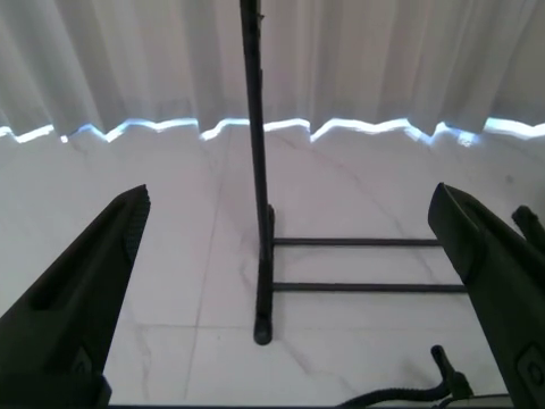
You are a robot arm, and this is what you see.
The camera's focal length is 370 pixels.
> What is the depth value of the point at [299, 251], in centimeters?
~99cm
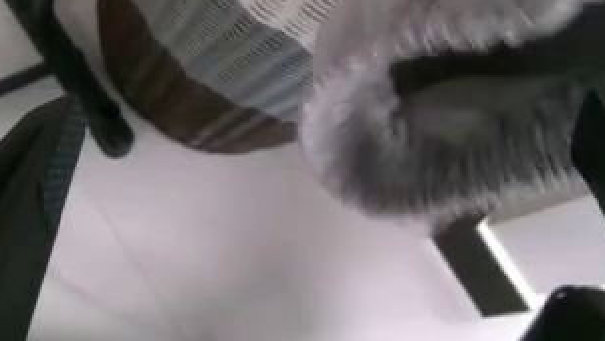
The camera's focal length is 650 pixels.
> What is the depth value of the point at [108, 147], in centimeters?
~80cm
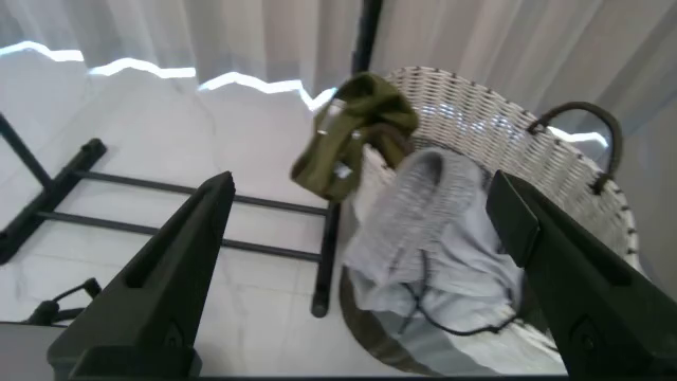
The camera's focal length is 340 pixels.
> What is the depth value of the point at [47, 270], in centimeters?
~74cm
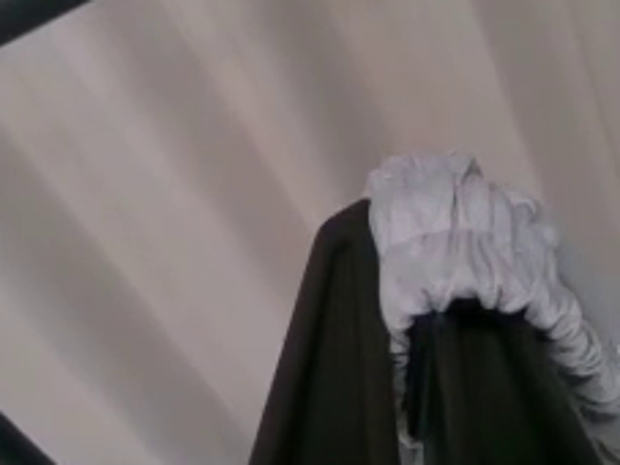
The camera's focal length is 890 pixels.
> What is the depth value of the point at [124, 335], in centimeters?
~121cm
